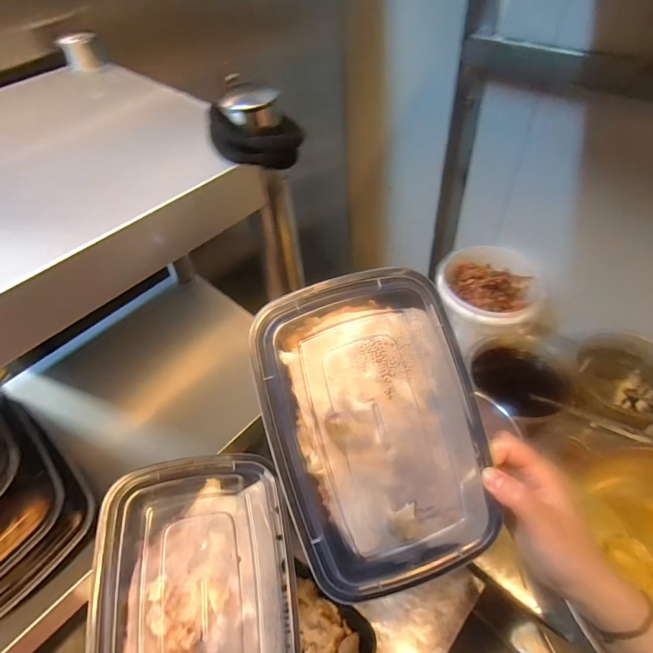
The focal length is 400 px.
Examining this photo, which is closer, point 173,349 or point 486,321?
point 173,349

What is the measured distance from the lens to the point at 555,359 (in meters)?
0.701

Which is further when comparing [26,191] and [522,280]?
[522,280]

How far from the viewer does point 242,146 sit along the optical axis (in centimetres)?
24.8

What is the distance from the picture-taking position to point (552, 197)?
2.279 ft

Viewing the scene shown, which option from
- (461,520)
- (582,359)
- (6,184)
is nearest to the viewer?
(461,520)

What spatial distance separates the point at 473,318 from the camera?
2.381ft

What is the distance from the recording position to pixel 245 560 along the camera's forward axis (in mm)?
313

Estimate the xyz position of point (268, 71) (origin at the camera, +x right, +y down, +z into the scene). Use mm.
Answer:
(-108, -471, 737)

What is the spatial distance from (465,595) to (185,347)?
553 mm

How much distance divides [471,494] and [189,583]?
21.8cm

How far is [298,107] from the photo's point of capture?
774 millimetres

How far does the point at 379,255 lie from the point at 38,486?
0.850 m

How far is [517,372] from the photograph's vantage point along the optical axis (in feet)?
2.421

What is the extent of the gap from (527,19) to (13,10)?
2.250 ft

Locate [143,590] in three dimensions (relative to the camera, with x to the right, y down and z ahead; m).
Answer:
(-0.130, 0.187, 0.282)

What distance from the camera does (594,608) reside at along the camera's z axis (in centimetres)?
26.3

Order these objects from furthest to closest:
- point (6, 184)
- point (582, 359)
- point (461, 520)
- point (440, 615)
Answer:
point (582, 359) > point (440, 615) > point (6, 184) > point (461, 520)

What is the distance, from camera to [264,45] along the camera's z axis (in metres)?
0.708

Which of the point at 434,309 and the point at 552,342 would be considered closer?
the point at 434,309

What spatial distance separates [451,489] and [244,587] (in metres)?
0.177

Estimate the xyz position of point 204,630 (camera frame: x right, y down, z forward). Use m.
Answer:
(-0.088, 0.219, 0.288)

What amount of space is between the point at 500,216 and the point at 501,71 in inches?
10.27
